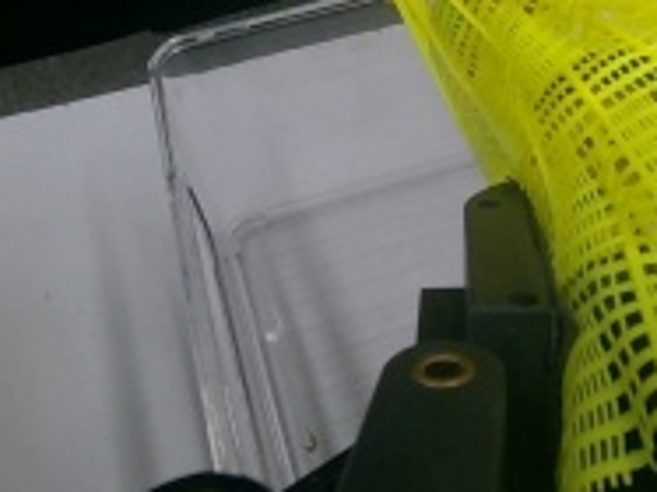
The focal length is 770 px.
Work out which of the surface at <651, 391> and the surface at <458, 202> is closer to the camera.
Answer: surface at <651, 391>
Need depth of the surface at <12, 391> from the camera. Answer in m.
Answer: 0.241
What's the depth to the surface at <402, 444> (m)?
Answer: 0.062
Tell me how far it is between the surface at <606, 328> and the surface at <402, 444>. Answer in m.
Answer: 0.025
